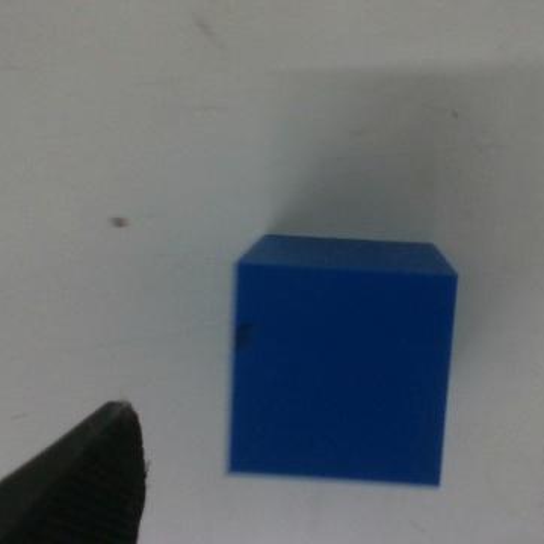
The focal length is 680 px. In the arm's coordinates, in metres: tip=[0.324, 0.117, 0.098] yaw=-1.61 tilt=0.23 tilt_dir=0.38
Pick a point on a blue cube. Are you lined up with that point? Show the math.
Blue cube: at (343, 355)
Where the gripper would land: (357, 389)
Error right in the image ≈ -0.003 m
Error up in the image ≈ 0.008 m
Image right, in the arm's axes = (cos(yaw), sin(yaw)) = (cos(-1.61), sin(-1.61)) = (-0.039, -0.999)
Image up, in the arm's axes = (-sin(yaw), cos(yaw)) = (0.999, -0.039)
Move = error right × image right + error up × image up = -0.003 × (-0.039, -0.999) + 0.008 × (0.999, -0.039) = (0.008, 0.003) m
Goal = tip + move = (0.324, 0.117) + (0.008, 0.003) = (0.332, 0.120) m
Distance to move = √(0.008² + 0.003²) = 0.009 m
Lined up (within 0.02 m)? 0.009 < 0.02, so yes
